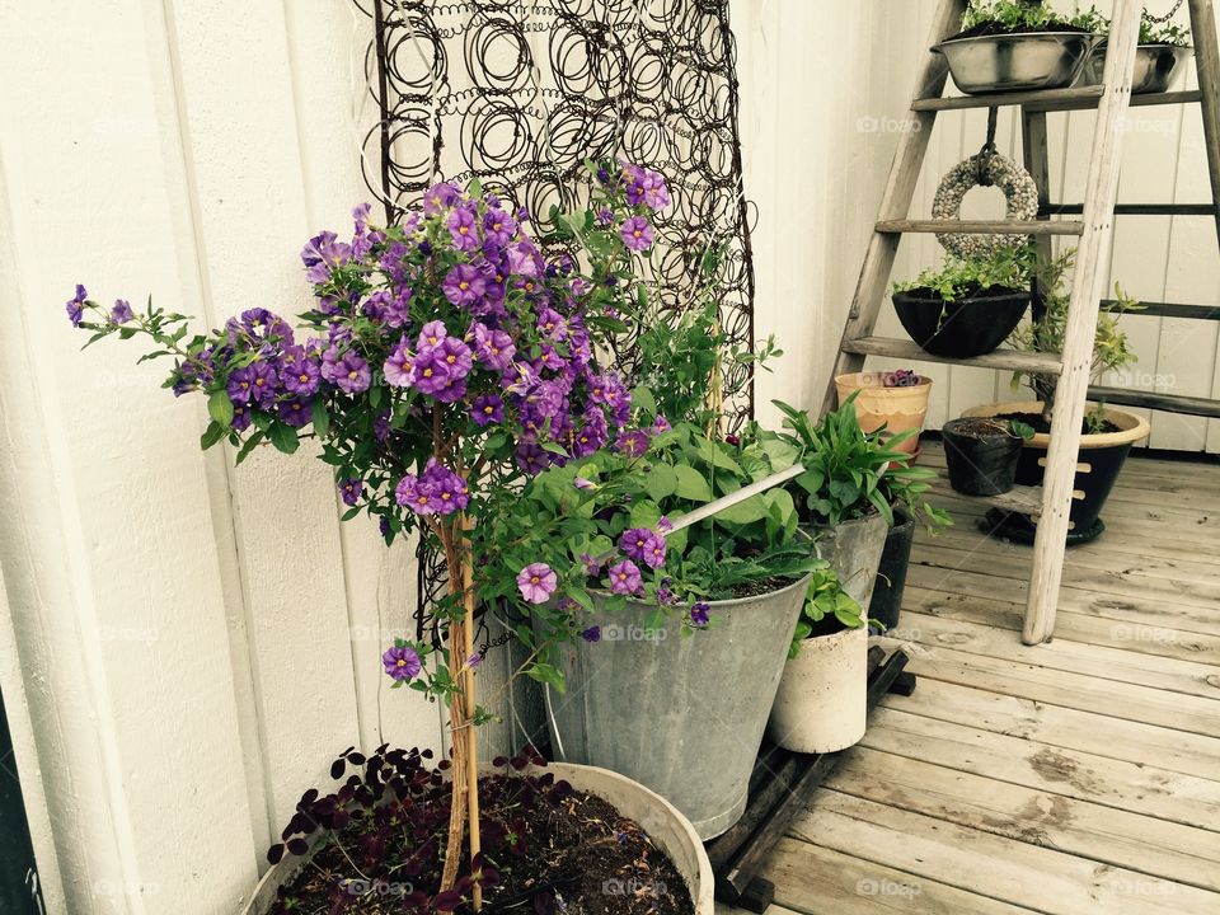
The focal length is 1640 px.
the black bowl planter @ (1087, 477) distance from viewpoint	3.30m
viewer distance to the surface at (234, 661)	2.07m
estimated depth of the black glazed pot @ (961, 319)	3.02m
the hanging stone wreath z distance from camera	3.25m
